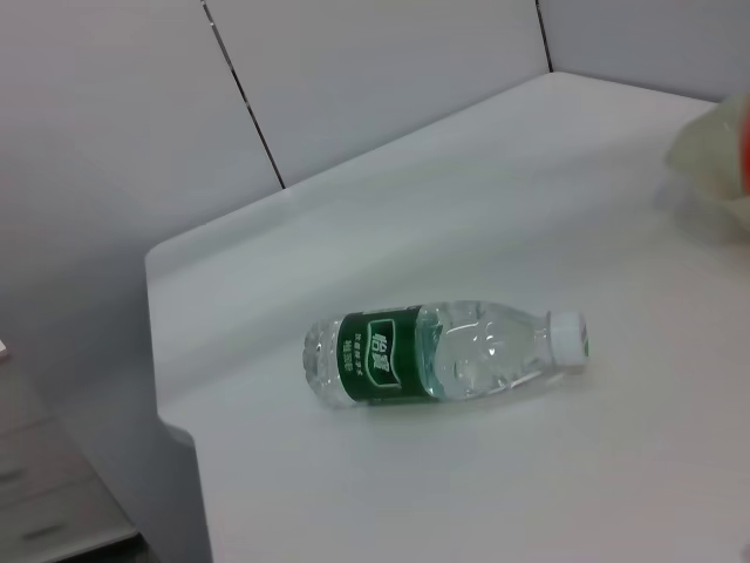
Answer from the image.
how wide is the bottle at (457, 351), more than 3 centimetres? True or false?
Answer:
true
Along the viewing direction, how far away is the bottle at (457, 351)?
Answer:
42.1 centimetres
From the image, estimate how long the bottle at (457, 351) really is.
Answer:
18.0 centimetres
